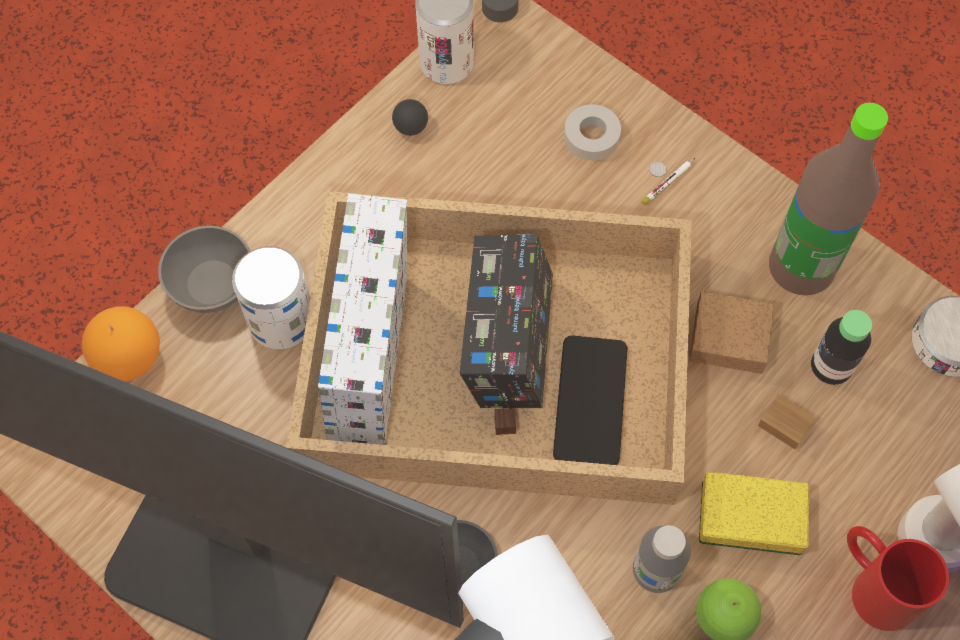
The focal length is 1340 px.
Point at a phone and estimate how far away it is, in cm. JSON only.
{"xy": [590, 400], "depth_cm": 143.6}
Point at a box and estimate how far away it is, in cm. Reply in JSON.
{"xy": [365, 320], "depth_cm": 128.9}
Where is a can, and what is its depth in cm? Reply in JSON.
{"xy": [445, 39], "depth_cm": 153.8}
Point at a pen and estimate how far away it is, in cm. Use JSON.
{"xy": [667, 182], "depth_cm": 155.5}
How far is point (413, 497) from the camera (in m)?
1.403
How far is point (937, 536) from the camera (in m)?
1.320
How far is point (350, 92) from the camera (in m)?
2.416
